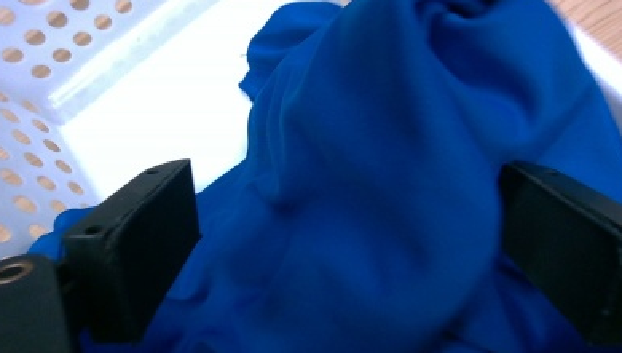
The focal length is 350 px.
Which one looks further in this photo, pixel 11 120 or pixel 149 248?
pixel 11 120

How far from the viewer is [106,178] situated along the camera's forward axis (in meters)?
0.18

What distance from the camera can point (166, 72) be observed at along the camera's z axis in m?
0.19

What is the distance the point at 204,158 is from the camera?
17.4cm

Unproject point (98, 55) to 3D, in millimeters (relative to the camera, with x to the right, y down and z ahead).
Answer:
(-118, -67, 191)

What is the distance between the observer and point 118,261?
63 mm

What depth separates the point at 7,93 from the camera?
0.17m

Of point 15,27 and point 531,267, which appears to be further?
point 15,27

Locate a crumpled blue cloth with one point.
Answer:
(393,166)

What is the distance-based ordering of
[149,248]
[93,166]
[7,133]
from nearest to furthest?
[149,248], [7,133], [93,166]

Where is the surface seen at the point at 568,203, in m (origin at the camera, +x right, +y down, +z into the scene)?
(0.052, 0.005, 0.069)

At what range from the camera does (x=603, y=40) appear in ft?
0.51

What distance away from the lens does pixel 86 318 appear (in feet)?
0.21

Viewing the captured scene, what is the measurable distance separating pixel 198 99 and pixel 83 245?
133mm

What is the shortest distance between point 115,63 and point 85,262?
16.7cm

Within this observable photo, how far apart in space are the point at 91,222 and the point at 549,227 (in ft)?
0.31

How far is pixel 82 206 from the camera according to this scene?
0.527 ft
